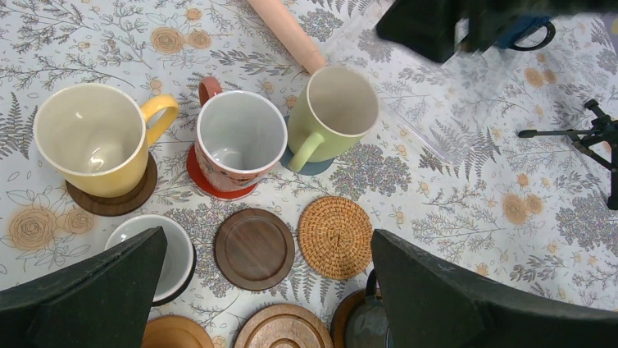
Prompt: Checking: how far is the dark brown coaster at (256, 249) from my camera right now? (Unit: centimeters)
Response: 38.7cm

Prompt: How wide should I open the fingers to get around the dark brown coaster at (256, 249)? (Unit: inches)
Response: 3.5in

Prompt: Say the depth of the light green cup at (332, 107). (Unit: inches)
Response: 16.5in

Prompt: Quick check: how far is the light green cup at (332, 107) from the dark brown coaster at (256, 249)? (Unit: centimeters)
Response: 18.8cm

